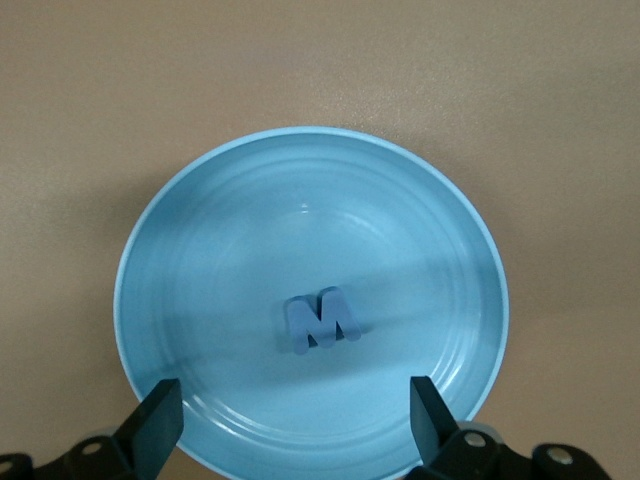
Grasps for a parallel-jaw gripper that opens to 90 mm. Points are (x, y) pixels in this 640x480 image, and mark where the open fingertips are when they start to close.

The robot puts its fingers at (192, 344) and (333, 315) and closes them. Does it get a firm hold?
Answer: No

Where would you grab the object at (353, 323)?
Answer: [[269, 332], [374, 303]]

